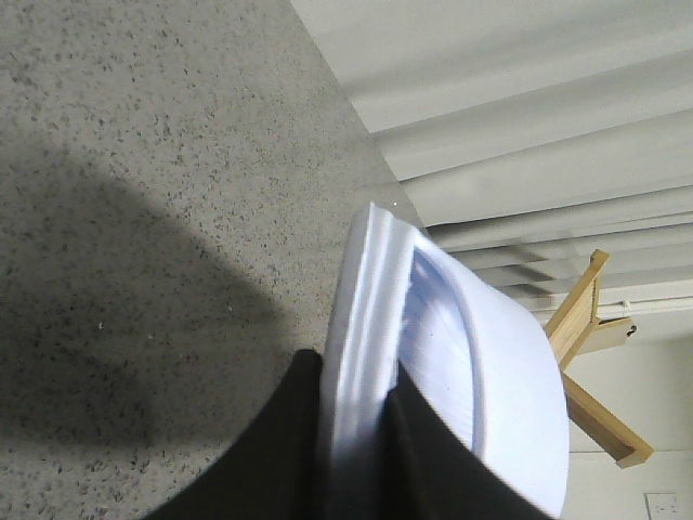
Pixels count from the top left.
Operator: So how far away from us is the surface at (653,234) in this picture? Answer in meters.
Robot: 0.965m
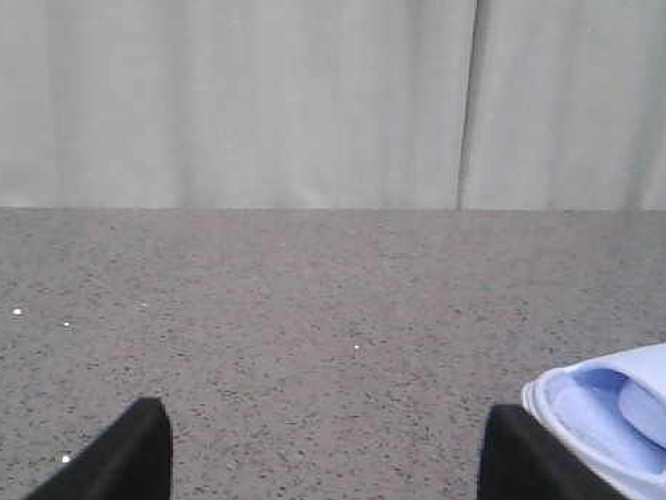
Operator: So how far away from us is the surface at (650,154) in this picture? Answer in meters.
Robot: 0.707m
